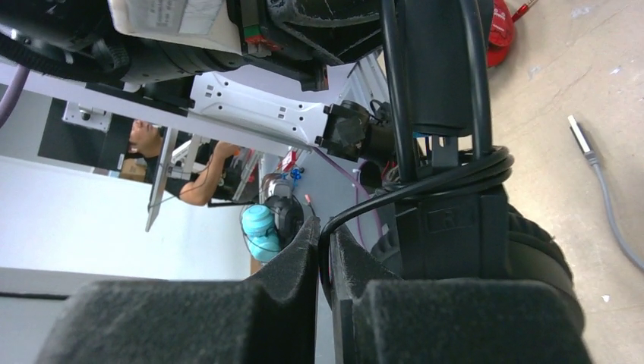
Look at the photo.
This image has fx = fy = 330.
Compute the depth of the spot at (379, 220) in camera coordinates. Use inches. Round it. Digits only.
Answer: 23
Which is further off, the spot at (309, 137) or the spot at (517, 122)?
Answer: spot at (309, 137)
If you stretched a string from the spot at (309, 137) straight to the spot at (517, 122), how long would it be? Use inches. Round it. Digits only.
Answer: 11
What's the 3D distance the spot at (76, 208) to the spot at (282, 53)? Use inches. Round it. Digits only.
Answer: 122
Check whether the spot at (76, 208) lies at a greater depth than the spot at (282, 53). Answer yes or no.
Answer: Yes
